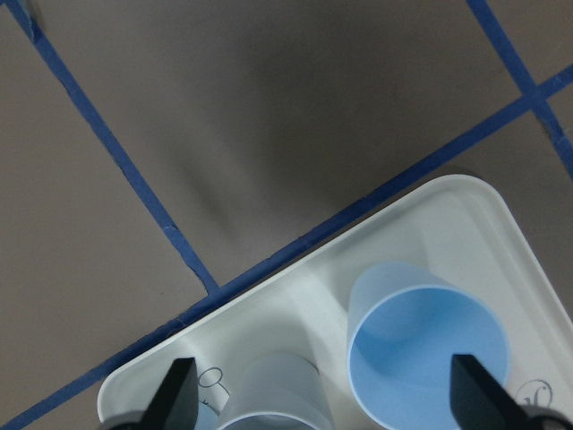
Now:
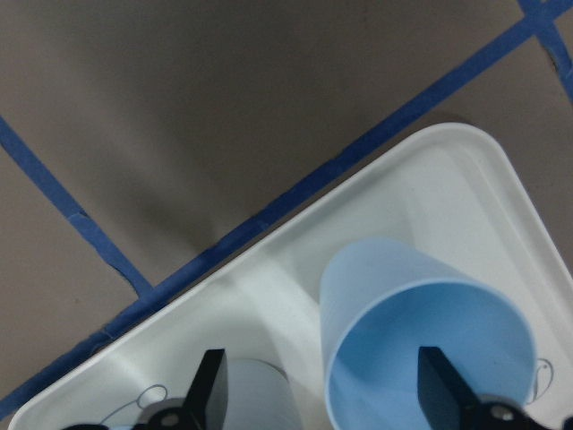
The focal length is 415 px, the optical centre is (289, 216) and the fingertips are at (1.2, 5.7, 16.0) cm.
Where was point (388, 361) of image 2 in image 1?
[400, 359]
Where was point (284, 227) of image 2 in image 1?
[324, 247]
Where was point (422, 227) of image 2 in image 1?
[435, 256]
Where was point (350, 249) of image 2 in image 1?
[375, 268]
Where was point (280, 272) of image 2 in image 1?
[319, 284]
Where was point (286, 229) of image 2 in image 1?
[325, 249]
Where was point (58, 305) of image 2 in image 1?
[147, 296]
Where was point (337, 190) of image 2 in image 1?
[367, 220]
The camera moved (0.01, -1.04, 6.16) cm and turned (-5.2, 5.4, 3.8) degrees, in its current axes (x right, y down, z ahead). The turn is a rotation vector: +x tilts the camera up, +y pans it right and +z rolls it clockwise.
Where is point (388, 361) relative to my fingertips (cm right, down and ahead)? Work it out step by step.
In image 1: (400, 359)
Lens distortion: small
Corrected for the turn = (400, 359) rotated by (5.2, -5.4, -3.8) degrees = (364, 310)
Disparity in y = 310 − 361 = -51 px
Pixels from centre = 310 − 216 = 94 px
Depth = (focal length × move down − pixels from centre × move ahead) ÷ disparity = (415 × (-1.04) − 94 × 6.16) ÷ (-51) = (-431.6 − 579.04) ÷ (-51) = -1010.64 ÷ (-51) = 19.8 cm
Right of the camera = (x − centre x) × depth ÷ focal length = (388 − 289) × 19.8 ÷ 415 = 4.7 cm
Down from the camera = (y − centre y) × depth ÷ focal length = (361 − 216) × 19.8 ÷ 415 = 6.9 cm
From the fingertips = (right, down, depth) − fingertips = (4.7, 6.9, 19.8) − (1.2, 5.7, 16.0) = (3.5, 1.2, 3.8) cm
Would the fingertips close on that exact spot? no
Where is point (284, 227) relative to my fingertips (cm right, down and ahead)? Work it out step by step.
In image 1: (324, 247)
Lens distortion: small
Corrected for the turn = (324, 247) rotated by (5.2, -5.4, -3.8) degrees = (285, 208)
Disparity in y = 208 − 227 = -19 px
Pixels from centre = 208 − 216 = -8 px
Depth = (focal length × move down − pixels from centre × move ahead) ÷ disparity = (415 × (-1.04) − (-8) × 6.16) ÷ (-19) = (-431.6 − (-49.28)) ÷ (-19) = -382.32 ÷ (-19) = 20.1 cm
Right of the camera = (x − centre x) × depth ÷ focal length = (284 − 289) × 20.1 ÷ 415 = -0.2 cm
Down from the camera = (y − centre y) × depth ÷ focal length = (227 − 216) × 20.1 ÷ 415 = 0.5 cm
From the fingertips = (right, down, depth) − fingertips = (-0.2, 0.5, 20.1) − (1.2, 5.7, 16.0) = (-1.4, -5.2, 4.1) cm
Would the fingertips close on that exact spot? no
